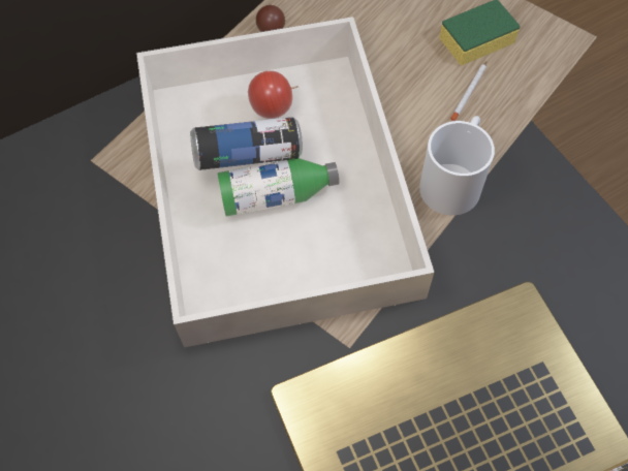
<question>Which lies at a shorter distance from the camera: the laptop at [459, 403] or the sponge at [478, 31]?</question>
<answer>the laptop</answer>
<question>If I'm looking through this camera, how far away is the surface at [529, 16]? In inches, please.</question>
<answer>approximately 46.5 inches</answer>
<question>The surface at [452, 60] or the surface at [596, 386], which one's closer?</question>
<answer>the surface at [596, 386]</answer>
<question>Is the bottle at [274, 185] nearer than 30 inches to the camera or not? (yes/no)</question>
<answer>no</answer>
